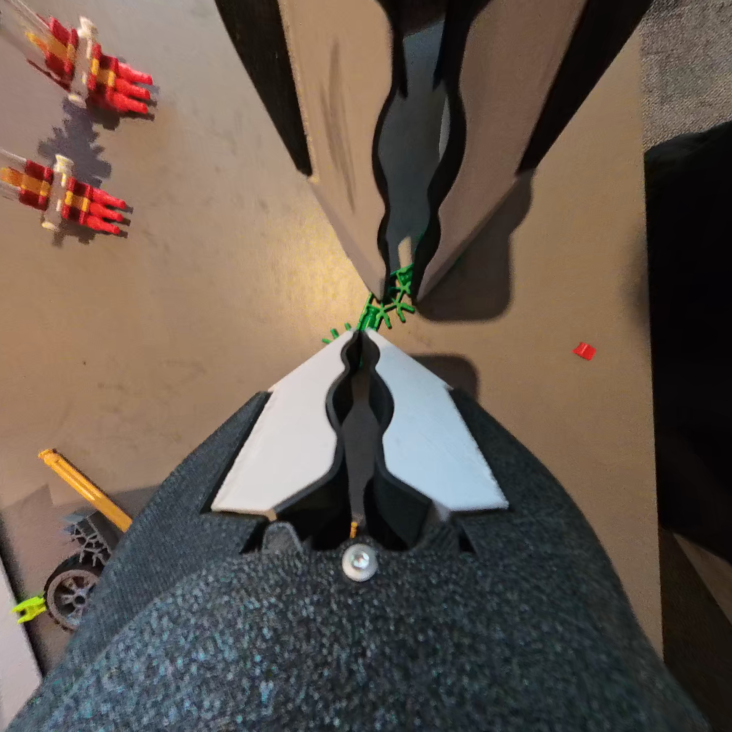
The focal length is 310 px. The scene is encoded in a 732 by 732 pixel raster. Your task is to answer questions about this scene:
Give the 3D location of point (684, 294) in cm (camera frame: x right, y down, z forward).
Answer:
(20.3, -4.6, 19.6)

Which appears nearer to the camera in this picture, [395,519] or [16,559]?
[395,519]

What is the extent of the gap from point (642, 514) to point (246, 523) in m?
0.205

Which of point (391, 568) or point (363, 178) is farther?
point (363, 178)

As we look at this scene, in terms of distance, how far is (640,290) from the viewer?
0.496 ft

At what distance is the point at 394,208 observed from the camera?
0.152 meters

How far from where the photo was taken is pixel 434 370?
16.0 centimetres

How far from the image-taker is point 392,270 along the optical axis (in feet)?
0.511

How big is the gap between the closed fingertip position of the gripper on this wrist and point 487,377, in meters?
0.067

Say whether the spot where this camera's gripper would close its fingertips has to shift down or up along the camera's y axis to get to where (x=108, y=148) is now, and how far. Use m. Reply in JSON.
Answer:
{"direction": "up", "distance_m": 0.093}

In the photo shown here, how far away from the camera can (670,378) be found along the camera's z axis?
0.670ft

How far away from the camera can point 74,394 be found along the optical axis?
16.9 cm

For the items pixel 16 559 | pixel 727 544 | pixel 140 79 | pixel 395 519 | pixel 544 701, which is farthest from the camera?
pixel 727 544

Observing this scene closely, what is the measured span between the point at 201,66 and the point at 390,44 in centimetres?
13.5

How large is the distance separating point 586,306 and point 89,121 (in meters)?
0.264

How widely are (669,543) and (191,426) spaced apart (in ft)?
1.124

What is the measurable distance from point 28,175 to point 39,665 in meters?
0.278

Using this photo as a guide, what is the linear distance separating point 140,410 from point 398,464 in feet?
0.534

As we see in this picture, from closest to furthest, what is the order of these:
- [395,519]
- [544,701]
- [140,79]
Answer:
[544,701] < [395,519] < [140,79]

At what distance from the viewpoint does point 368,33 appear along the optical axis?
0.069 meters

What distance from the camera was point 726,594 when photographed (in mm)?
235

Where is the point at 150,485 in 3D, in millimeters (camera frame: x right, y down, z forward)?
(-121, 67, 173)

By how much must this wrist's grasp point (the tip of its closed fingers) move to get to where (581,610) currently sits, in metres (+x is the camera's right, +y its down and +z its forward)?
(0.034, 0.054, -0.103)

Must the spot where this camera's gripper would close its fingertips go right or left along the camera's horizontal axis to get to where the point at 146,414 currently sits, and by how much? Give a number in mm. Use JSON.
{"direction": "left", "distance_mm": 120}

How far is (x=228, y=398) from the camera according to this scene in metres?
0.166

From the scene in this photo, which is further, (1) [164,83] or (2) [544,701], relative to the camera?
(1) [164,83]

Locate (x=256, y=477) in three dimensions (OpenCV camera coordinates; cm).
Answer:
(-2.5, 2.5, 6.9)
